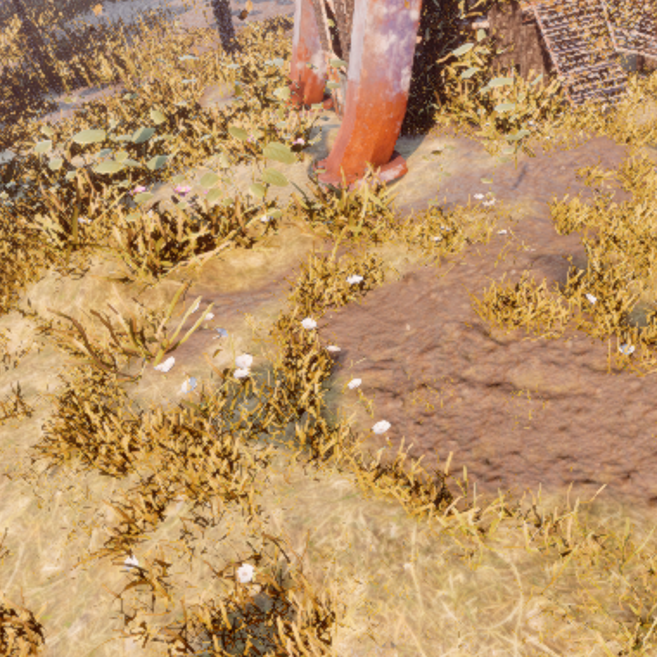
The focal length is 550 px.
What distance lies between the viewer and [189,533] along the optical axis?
227 inches

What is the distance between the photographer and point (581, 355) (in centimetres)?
709

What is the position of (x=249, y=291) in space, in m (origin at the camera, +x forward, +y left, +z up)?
(11.21, 1.47, 0.64)

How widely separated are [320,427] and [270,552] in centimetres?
170

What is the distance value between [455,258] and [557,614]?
22.1ft

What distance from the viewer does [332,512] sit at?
17.8ft

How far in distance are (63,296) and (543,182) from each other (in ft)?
33.8

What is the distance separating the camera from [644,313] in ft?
24.2

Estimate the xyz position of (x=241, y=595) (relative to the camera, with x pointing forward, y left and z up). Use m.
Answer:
(4.89, 0.78, -2.44)

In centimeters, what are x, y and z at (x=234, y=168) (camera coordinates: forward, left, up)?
(1702, 258, 444)

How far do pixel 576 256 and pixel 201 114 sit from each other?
662 inches

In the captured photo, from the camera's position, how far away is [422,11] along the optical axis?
15.7 m

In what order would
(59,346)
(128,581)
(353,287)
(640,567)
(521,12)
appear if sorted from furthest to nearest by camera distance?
(521,12)
(59,346)
(353,287)
(128,581)
(640,567)

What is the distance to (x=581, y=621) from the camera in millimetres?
3865

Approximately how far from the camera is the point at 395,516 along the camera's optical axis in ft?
17.1

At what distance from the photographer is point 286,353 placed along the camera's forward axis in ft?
27.4

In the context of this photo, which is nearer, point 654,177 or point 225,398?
point 225,398

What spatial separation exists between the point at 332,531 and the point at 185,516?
70.8 inches

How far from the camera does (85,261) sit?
11.6 meters

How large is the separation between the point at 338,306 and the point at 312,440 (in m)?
3.13

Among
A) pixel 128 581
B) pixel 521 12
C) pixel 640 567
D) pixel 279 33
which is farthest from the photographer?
pixel 279 33

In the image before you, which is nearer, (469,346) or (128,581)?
(128,581)

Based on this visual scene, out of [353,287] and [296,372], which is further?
[353,287]
